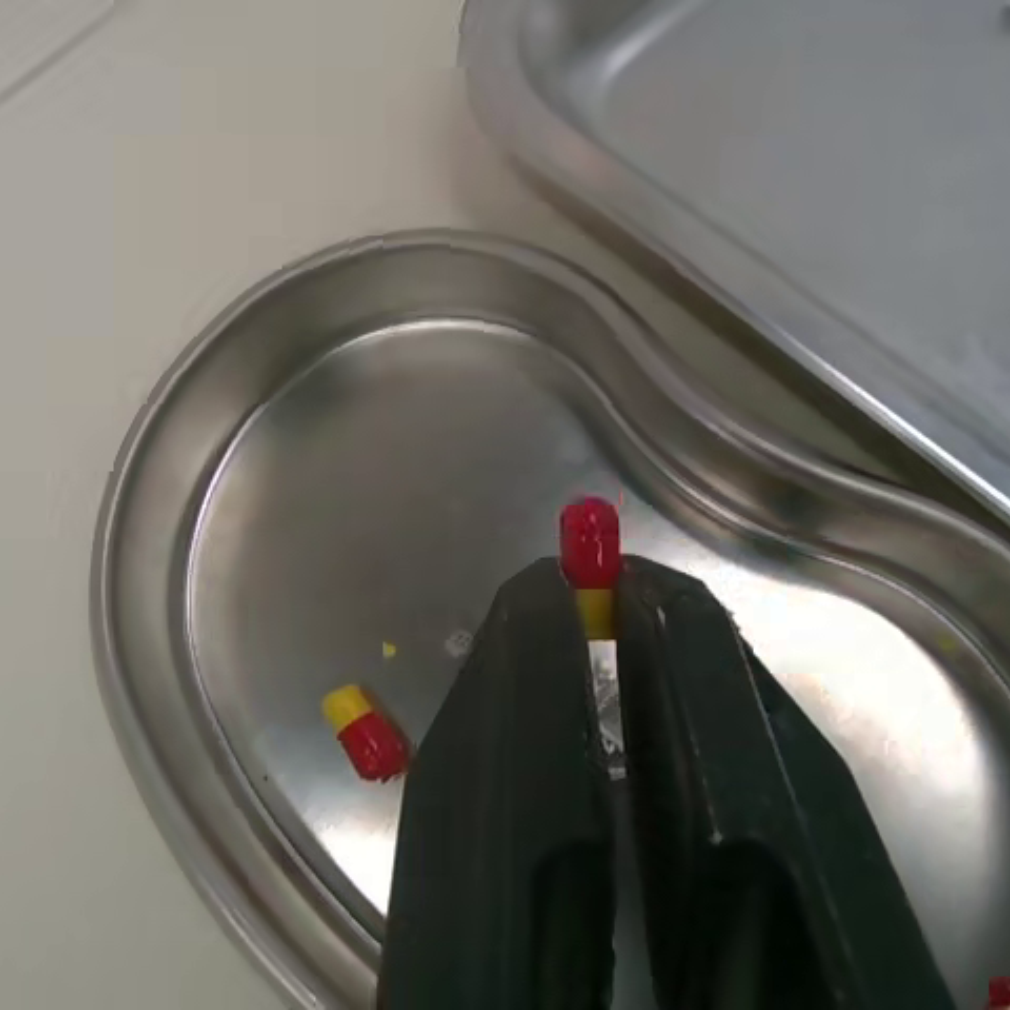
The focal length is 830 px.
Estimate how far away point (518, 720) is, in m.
0.067
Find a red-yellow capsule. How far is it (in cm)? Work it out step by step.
Location: (375, 745)
Endpoints: (341, 688), (393, 777)
Apparent span = √((393 − 341)² + (777 − 688)²) = 103 px
Actual span ≈ 1.9 cm
Depth = focal length × actual span ÷ apparent span = 830 × 1.9 ÷ 103 = 15.3 cm
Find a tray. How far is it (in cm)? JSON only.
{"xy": [365, 447], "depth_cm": 17.9}
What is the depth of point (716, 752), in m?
0.064
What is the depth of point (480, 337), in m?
0.179
